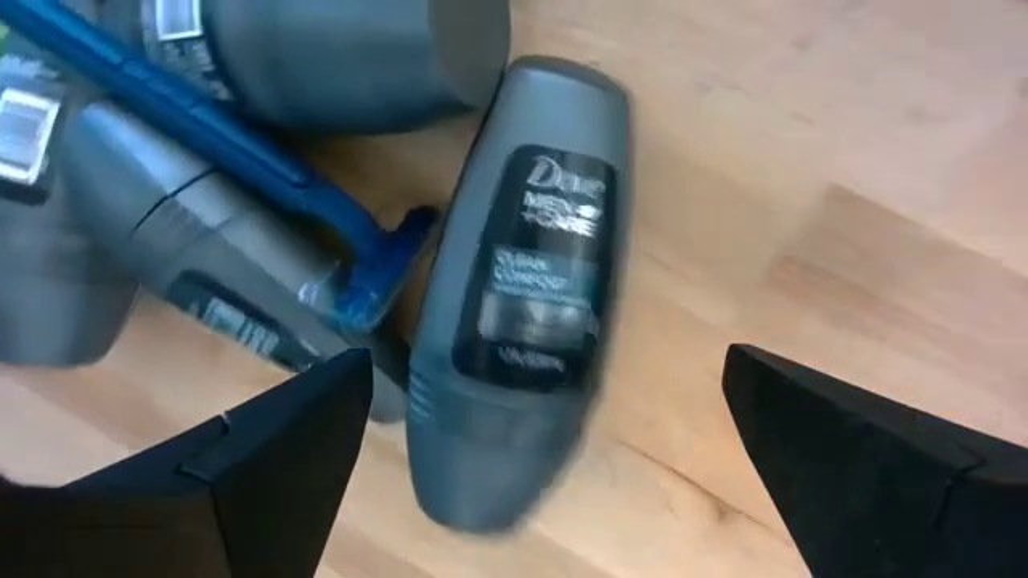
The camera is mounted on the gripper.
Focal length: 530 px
how long the grey Dove bottle near (522, 289) is?
[a] 11.3 cm
[b] 20.9 cm
[c] 6.1 cm
[a] 11.3 cm
What's the minimum gripper opening that fits around the grey Dove bottle near (522, 289)?
[a] 4.1 cm
[b] 7.0 cm
[a] 4.1 cm
Taking depth into account, what's the distance between the grey Dove bottle near (522, 289) and the blue razor near (241, 145)?
[a] 5.0 cm
[b] 10.6 cm
[c] 7.3 cm
[c] 7.3 cm
